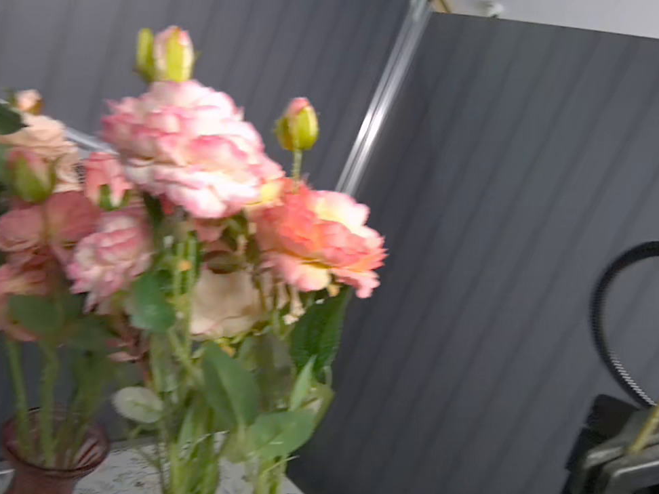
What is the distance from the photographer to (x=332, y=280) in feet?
0.827

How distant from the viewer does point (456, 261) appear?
0.858 meters

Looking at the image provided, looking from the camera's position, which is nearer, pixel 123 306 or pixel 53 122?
pixel 123 306

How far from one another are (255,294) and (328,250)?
0.291ft

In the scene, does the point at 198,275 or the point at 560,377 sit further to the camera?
the point at 560,377

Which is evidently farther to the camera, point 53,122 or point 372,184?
point 372,184

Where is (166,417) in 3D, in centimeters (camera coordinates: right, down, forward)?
(-9.7, 9.5, 25.6)

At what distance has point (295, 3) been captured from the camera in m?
0.764

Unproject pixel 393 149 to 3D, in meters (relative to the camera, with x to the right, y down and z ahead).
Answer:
(0.127, -0.179, 0.969)

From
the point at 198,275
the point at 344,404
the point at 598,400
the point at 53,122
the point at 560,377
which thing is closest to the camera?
the point at 598,400

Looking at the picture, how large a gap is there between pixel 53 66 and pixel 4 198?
0.248 meters

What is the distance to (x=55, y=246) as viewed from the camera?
309 mm

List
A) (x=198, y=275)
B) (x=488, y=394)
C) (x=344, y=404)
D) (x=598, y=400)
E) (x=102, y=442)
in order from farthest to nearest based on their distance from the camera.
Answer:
(x=344, y=404), (x=488, y=394), (x=102, y=442), (x=198, y=275), (x=598, y=400)

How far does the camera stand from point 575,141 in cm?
78.7

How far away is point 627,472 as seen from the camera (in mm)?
169

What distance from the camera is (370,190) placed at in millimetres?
984

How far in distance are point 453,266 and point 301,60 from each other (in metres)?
0.431

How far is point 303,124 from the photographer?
1.066 feet

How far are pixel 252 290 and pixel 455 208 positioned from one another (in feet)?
2.097

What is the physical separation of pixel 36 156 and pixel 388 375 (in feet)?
2.408

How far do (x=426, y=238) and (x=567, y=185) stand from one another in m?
0.244

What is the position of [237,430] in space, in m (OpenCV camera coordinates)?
(-0.051, 0.096, 0.241)

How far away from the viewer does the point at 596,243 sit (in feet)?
2.434
